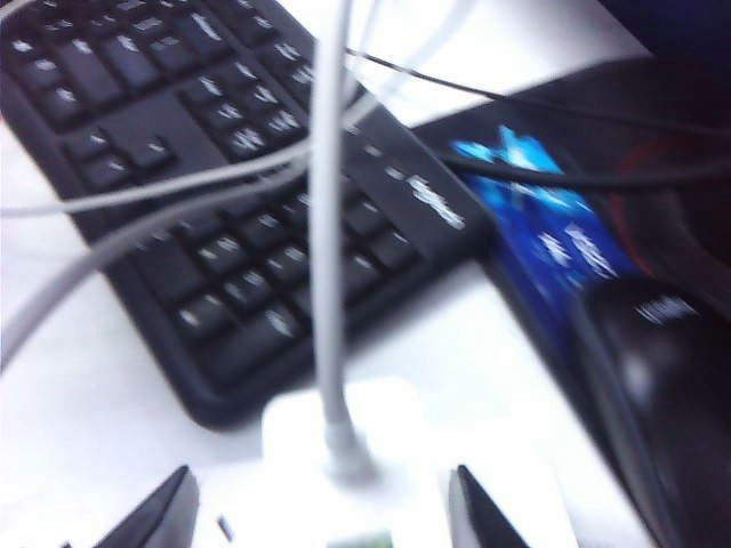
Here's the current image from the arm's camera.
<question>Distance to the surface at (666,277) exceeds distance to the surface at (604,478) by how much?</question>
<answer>1.6 inches</answer>
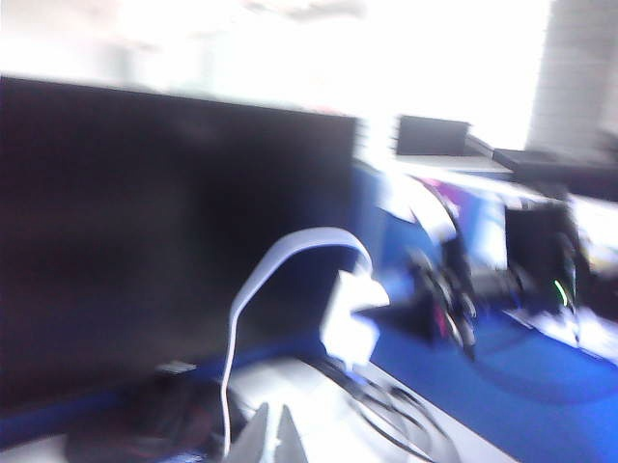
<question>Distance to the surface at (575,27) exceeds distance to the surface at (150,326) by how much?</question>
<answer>59.8 inches</answer>
